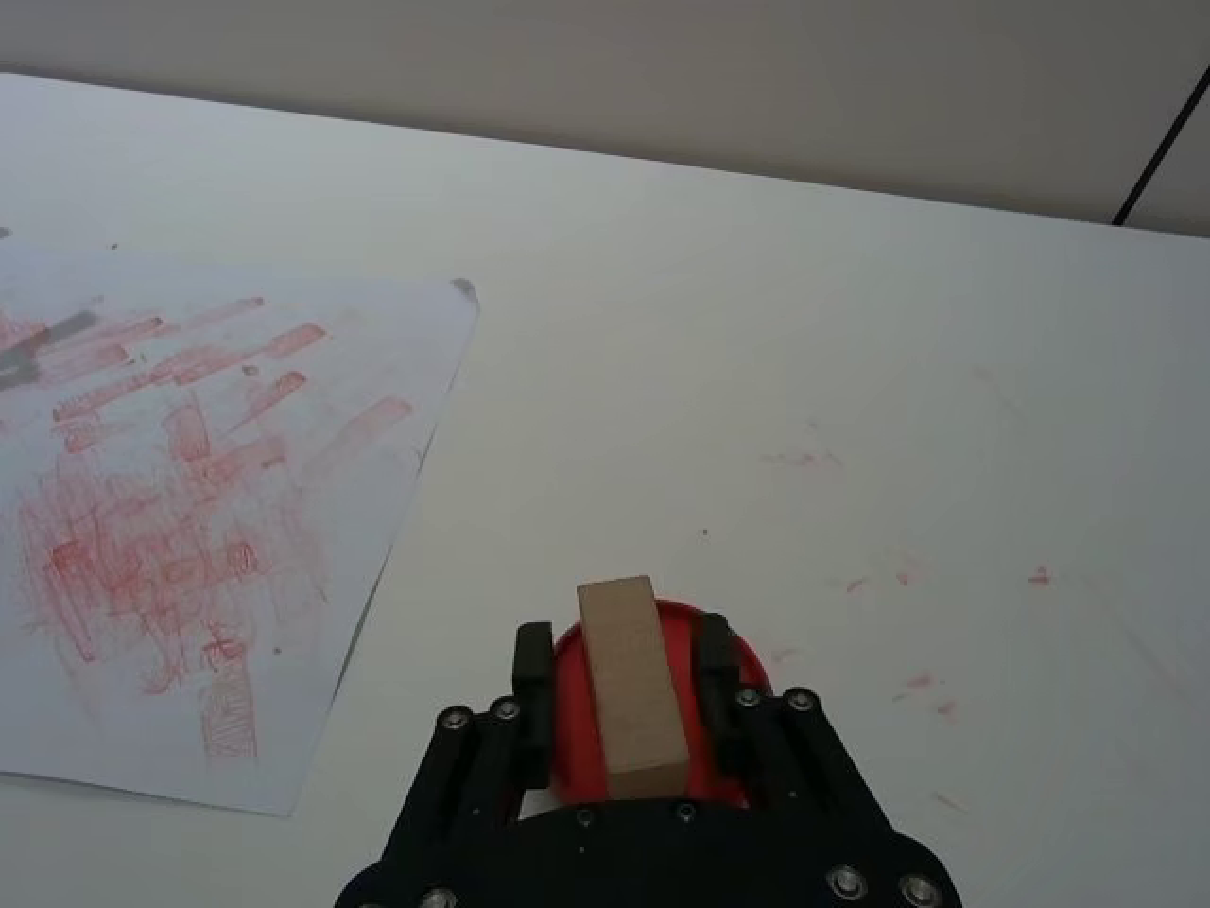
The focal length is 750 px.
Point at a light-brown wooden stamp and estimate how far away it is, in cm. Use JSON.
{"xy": [628, 687], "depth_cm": 16.1}
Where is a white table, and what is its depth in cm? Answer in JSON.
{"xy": [908, 341], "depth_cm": 30.8}
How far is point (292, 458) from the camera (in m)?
0.263
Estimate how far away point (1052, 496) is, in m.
0.260
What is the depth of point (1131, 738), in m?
0.207
